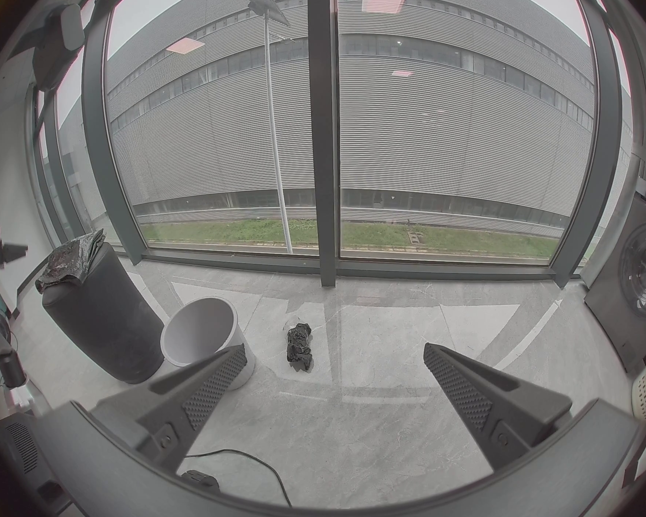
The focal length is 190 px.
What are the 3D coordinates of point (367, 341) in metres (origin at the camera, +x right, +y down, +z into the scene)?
(0.158, 0.301, 0.646)

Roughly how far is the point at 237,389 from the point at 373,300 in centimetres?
62.1

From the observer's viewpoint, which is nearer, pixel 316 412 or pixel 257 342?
pixel 316 412

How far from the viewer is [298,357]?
572 mm

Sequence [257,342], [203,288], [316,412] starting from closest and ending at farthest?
[316,412]
[257,342]
[203,288]

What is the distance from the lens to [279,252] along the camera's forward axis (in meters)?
0.999

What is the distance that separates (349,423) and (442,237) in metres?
0.844

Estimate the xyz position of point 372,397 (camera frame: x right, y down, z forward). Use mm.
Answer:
(145, 416, 484)

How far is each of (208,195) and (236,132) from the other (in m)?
0.356

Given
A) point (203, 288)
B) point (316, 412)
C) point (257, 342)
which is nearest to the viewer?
point (316, 412)

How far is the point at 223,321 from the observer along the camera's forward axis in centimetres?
56.6

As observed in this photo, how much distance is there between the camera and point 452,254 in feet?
2.804

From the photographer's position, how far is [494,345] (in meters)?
0.533

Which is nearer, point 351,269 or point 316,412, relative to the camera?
point 316,412

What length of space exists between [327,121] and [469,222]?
2.485 ft

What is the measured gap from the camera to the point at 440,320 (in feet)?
2.218

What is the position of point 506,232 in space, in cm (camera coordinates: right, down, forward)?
(94.4, -12.9, 72.5)

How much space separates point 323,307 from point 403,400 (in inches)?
18.09

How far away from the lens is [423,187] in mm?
687

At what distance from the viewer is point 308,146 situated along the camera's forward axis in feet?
2.218

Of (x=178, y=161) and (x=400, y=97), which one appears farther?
(x=178, y=161)

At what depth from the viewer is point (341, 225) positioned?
85.0 cm

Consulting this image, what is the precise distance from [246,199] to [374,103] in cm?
68.0
